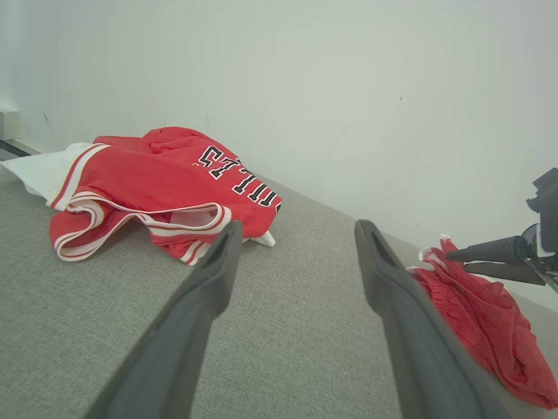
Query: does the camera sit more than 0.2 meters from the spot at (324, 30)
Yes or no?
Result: Yes.
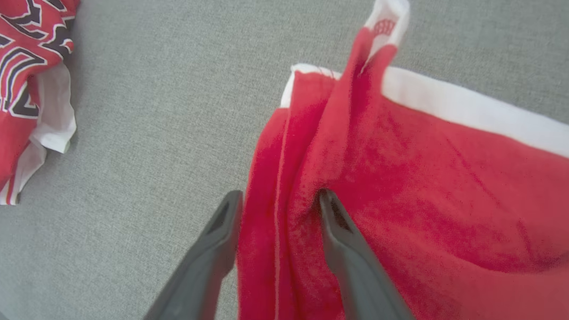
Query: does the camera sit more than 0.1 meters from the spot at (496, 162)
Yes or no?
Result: Yes.
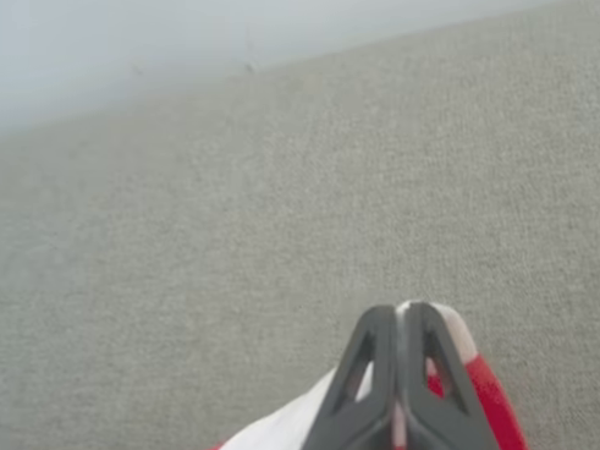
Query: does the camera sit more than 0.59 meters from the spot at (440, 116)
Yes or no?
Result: No.
